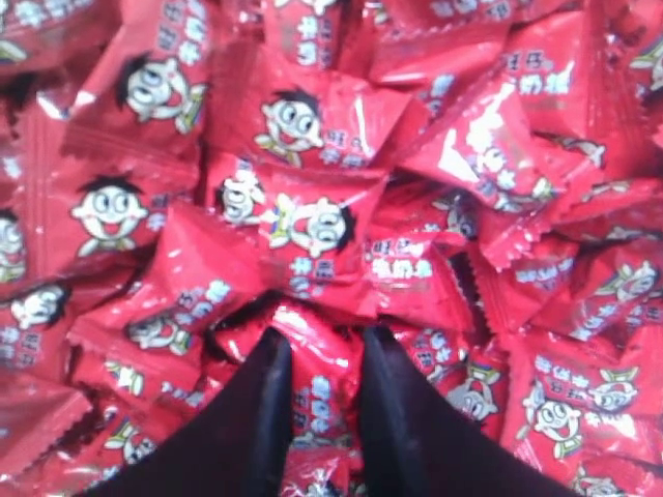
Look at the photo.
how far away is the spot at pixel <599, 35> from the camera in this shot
~0.104 m.
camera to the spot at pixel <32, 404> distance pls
~0.105 m.
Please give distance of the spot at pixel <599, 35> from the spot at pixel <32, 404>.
~0.137 m.
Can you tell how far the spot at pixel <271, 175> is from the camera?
~0.102 m.
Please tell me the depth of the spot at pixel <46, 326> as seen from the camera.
~0.112 m.
